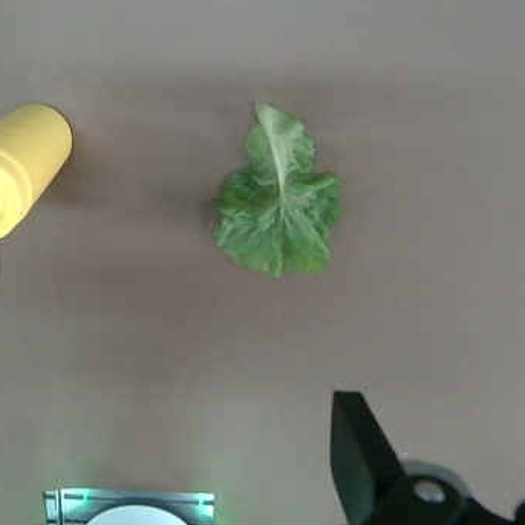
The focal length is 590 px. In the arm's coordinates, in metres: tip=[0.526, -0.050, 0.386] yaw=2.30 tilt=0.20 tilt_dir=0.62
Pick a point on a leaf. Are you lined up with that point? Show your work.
Leaf: at (279, 207)
Spot straight below the gripper: (195, 120)
Gap right in the image: about 0.076 m
Gap up in the image: about -0.077 m
Image right, in the arm's axes = (cos(yaw), sin(yaw)) = (cos(2.30), sin(2.30)) = (-0.666, 0.746)
Image up, in the arm's axes = (-sin(yaw), cos(yaw)) = (-0.746, -0.666)
Move = gap right * image right + gap up * image up = 0.076 * (-0.666, 0.746) + (-0.077) * (-0.746, -0.666) = (0.007, 0.108) m
Target = tip + move = (0.526, -0.050) + (0.007, 0.108) = (0.533, 0.058) m
Distance to move = sqrt(0.007^2 + 0.108^2) = 0.108 m
Lined up (within 0.02 m)? 0.108 >= 0.02, so no
